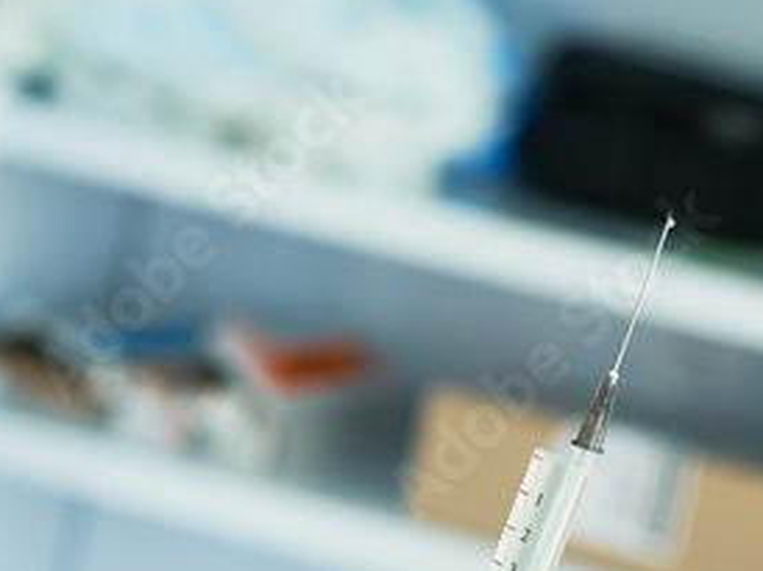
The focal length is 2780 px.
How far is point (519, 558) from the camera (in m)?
0.61
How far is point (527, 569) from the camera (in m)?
0.61
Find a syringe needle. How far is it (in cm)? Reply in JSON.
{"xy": [641, 293], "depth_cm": 55.7}
